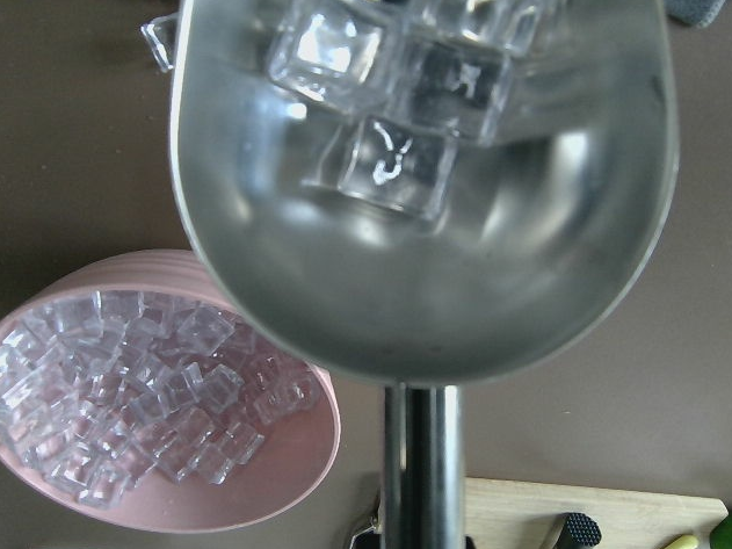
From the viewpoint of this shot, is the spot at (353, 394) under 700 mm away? yes
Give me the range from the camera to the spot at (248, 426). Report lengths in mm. approx. 373 mm
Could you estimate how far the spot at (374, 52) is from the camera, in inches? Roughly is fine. approx. 5 in
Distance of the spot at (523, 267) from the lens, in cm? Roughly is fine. approx. 12 cm
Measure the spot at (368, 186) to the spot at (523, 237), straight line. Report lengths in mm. approx. 36 mm
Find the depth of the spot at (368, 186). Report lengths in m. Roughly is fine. approx. 0.12 m
